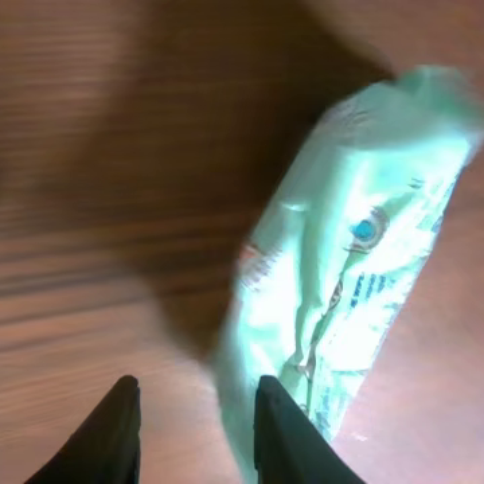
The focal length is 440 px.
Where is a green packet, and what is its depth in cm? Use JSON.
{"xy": [338, 248], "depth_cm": 11.7}
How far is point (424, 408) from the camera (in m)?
0.22
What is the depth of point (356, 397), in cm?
20.2
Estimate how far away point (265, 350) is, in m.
0.12
